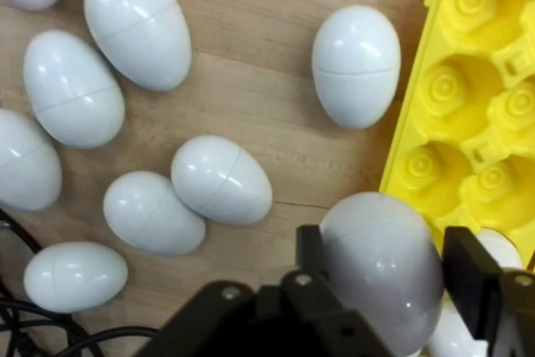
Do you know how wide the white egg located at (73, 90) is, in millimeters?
43 mm
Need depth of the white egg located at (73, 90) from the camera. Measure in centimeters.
24.2 cm
